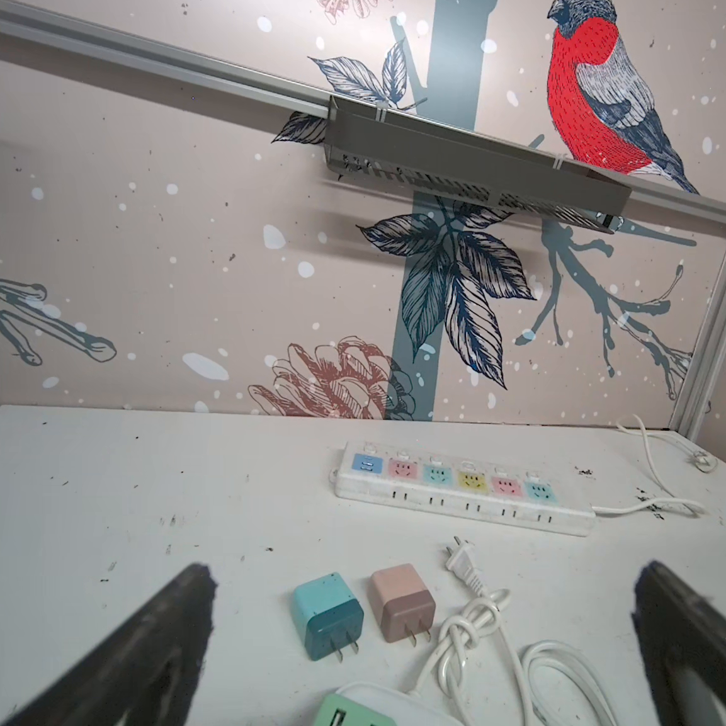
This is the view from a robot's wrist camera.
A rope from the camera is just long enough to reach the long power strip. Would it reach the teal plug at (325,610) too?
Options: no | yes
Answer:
yes
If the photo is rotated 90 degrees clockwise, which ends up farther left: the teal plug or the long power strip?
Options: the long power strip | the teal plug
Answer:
the teal plug
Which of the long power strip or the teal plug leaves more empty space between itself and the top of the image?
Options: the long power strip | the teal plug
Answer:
the teal plug
